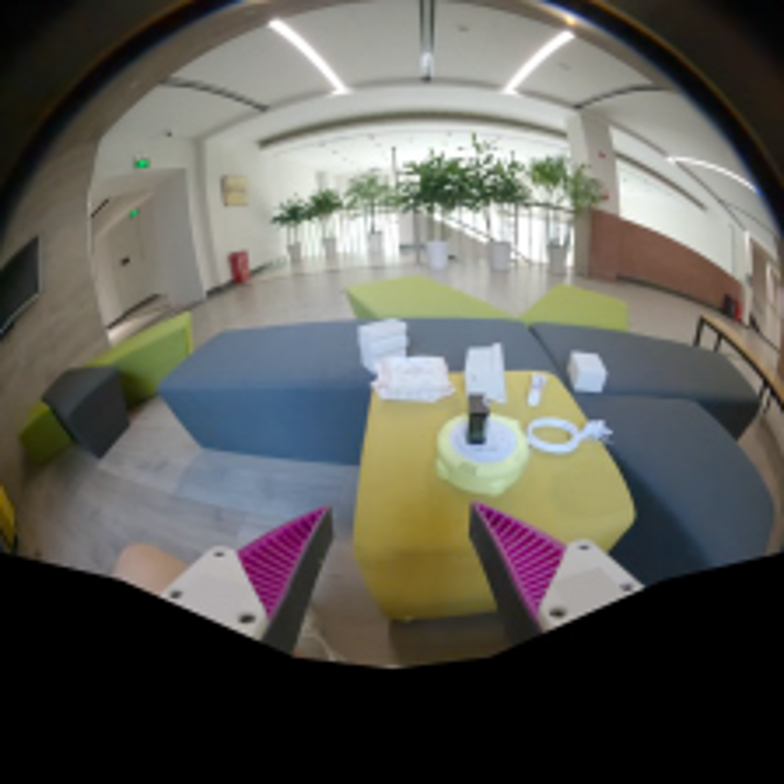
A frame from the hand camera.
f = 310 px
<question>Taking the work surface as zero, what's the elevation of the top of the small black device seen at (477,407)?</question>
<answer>111 mm</answer>
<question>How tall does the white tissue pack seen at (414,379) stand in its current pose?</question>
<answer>43 mm</answer>
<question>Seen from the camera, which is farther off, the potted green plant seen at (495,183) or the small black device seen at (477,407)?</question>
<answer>The potted green plant</answer>
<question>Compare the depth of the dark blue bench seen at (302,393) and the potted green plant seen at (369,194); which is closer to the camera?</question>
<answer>The dark blue bench</answer>
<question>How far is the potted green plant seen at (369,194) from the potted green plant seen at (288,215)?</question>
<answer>1766 mm</answer>
